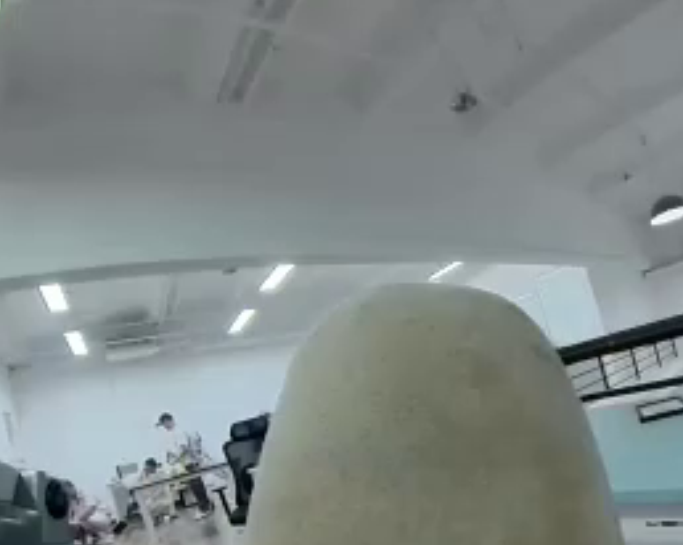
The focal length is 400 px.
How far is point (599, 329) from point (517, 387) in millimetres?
6072

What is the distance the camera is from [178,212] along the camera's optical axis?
2946 mm

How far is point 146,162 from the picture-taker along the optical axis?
2.927 m

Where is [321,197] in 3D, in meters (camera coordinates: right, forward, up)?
(-0.169, 3.431, 0.619)

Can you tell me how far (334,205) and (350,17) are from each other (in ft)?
4.692

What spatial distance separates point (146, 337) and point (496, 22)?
6.103 metres

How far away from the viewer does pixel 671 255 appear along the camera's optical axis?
5122 mm

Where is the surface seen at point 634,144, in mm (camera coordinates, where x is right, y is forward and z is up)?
(3422, 4101, 1768)

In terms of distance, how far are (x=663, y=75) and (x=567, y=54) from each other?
117.2cm

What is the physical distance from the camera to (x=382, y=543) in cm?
6.4

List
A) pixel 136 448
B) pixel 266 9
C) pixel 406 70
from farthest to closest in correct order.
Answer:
1. pixel 136 448
2. pixel 406 70
3. pixel 266 9

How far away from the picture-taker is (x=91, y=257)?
2.644m

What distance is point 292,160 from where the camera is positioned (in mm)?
3387

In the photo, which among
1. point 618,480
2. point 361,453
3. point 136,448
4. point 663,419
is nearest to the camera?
point 361,453

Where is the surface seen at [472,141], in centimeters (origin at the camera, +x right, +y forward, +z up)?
(135.8, 424.8, 147.3)

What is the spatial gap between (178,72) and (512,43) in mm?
2600

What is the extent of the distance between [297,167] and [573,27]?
8.610 feet

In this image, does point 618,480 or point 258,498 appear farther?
point 618,480

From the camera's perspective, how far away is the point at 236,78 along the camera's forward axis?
291.2 centimetres

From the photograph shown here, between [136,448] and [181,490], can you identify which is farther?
[136,448]

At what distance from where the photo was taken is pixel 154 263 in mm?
2807

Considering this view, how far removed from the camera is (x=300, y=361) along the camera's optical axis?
0.101 metres

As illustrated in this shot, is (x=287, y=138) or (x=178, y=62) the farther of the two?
(x=287, y=138)
